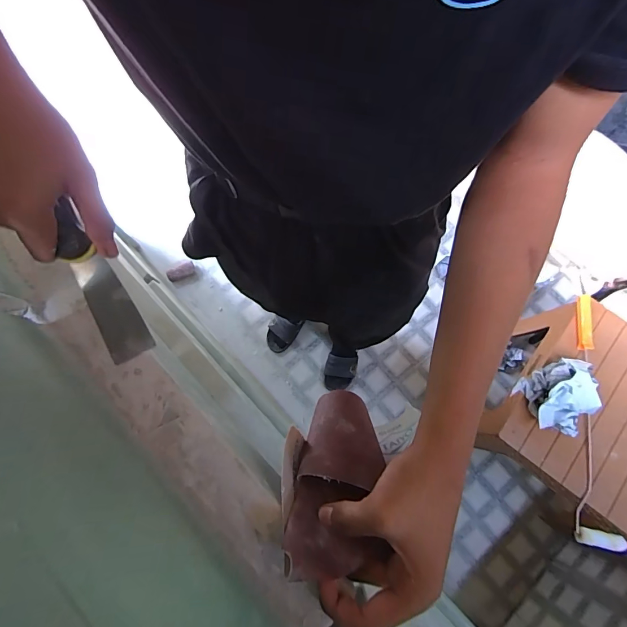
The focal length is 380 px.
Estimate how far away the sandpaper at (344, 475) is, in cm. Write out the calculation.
Edge pixels: (335, 390), (351, 580)
Real span ~ 15.8 cm
Apparent span = sqrt((351 - 335)**2 + (580 - 390)**2) = 191 px
Depth = focal length * real span / apparent span = 380 * 15.8 / 191 = 31.4 cm
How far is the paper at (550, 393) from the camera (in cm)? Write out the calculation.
Edge pixels: (532, 416), (591, 364)
Real span ~ 18.0 cm
Apparent span = sqrt((591 - 532)**2 + (416 - 364)**2) = 79 px
Depth = focal length * real span / apparent span = 380 * 18.0 / 79 = 86.6 cm
